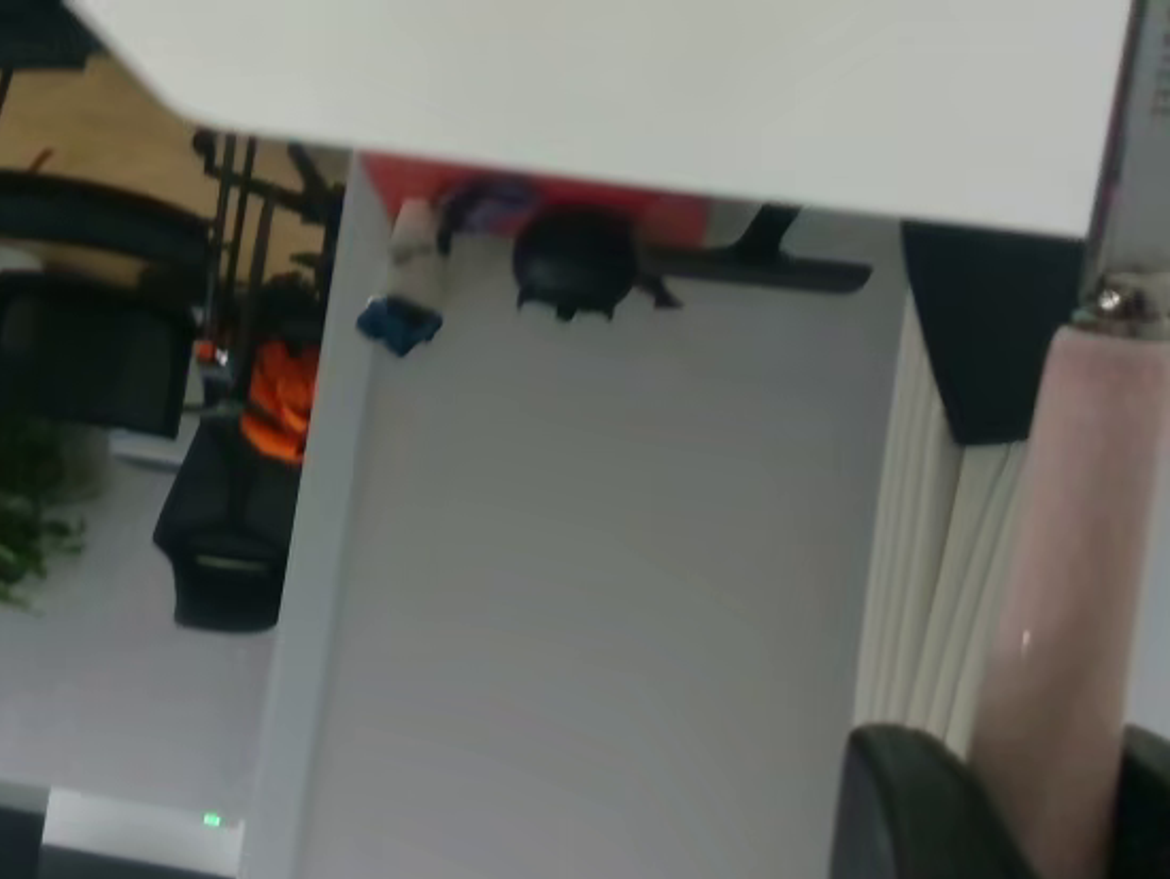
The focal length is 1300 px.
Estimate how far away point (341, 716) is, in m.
1.648
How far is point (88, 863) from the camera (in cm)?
563.8
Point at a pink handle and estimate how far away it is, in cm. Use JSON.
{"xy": [1064, 639], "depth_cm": 10.9}
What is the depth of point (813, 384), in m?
1.534
